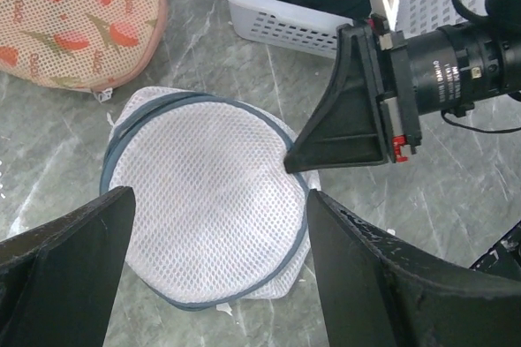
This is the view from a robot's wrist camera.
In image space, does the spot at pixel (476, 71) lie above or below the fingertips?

Above.

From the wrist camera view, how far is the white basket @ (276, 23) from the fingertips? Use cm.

21.9 centimetres.

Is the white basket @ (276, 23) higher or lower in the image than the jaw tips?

Higher.

